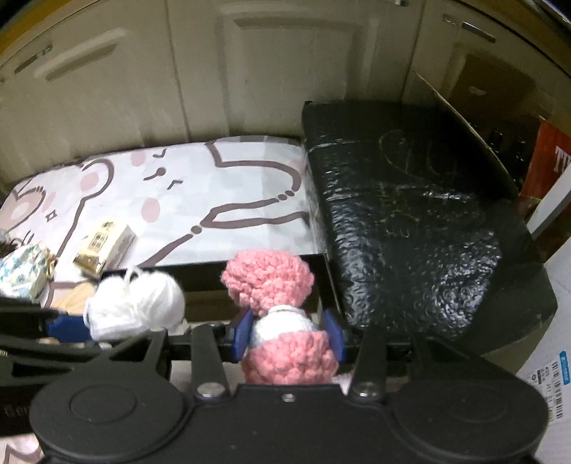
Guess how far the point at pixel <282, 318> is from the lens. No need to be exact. 13 cm.
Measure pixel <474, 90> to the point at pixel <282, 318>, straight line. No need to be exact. 47 cm.
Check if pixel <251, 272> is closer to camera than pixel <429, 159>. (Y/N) Y.
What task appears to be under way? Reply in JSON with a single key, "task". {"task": "picking up or placing a soft pink and white item at a dark open box"}
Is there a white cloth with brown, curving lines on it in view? Yes, there is a white cloth with brown, curving lines.
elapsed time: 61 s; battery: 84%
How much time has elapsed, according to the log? 61 seconds
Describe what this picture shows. A gripper with blue-tipped fingers is around a soft pink and white item over a dark open box, with a patterned white cloth and a shiny black surface behind it.
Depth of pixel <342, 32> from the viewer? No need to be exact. 27 cm.
